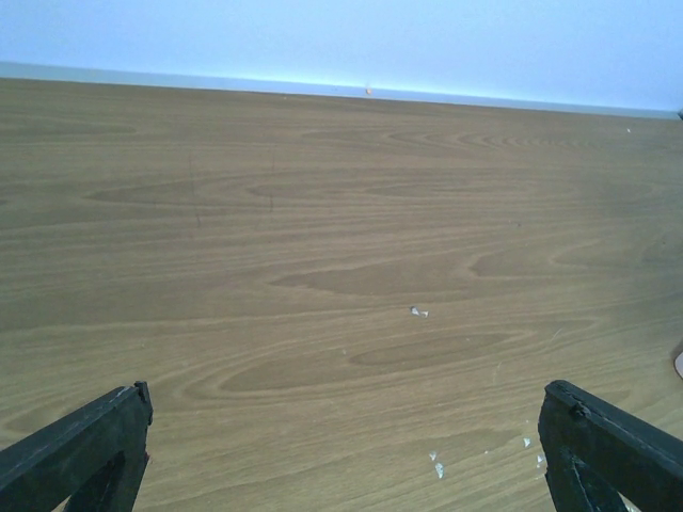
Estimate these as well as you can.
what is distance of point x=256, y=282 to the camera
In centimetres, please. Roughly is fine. about 33 centimeters
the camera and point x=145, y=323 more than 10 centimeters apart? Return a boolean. true
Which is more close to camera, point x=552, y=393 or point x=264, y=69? point x=552, y=393
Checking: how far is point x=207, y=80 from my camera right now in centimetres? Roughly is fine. about 44 centimeters
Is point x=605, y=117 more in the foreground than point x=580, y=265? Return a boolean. false
